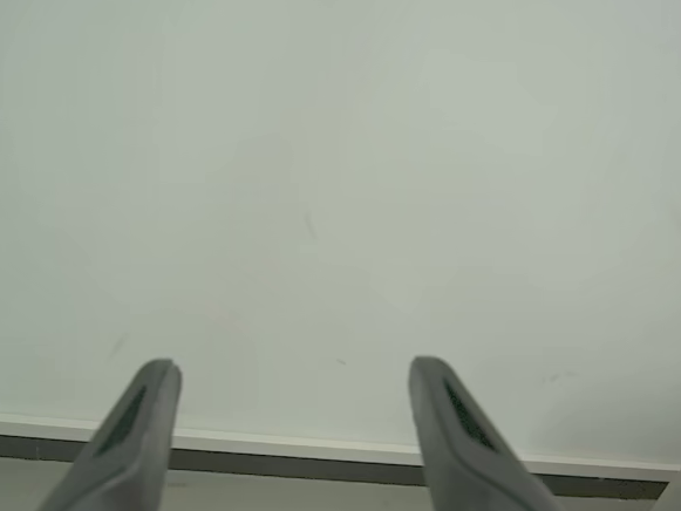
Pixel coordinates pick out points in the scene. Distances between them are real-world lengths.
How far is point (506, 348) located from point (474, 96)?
12.51 inches

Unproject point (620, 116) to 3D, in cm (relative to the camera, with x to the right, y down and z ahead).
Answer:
(29.1, -14.3, 64.7)

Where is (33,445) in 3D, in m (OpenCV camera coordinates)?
(-0.407, 0.251, 0.696)

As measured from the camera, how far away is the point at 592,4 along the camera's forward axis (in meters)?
0.599

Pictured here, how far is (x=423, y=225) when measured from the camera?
662 mm

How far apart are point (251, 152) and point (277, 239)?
3.88 inches

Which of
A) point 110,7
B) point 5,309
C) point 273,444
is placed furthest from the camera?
point 273,444

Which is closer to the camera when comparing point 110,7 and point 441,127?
point 110,7

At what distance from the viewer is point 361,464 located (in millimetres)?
792

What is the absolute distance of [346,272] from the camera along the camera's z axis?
670 millimetres

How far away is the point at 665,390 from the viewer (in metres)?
0.816

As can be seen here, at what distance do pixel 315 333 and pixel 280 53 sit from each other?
1.035ft

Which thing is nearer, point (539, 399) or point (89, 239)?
point (89, 239)

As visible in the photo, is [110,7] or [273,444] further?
[273,444]

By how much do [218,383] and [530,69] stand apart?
1.622 feet

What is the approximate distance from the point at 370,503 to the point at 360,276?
1.114 feet

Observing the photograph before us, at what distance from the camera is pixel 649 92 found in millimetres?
642

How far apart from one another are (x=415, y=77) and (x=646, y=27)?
232mm

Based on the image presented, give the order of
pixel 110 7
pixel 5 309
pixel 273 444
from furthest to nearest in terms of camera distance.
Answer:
pixel 273 444
pixel 5 309
pixel 110 7

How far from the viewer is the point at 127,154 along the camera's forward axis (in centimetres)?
58.1

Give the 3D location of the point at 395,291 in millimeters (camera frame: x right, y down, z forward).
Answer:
(65, 44, 690)

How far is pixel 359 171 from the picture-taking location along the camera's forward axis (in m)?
0.626

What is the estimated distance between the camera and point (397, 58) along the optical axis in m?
0.590
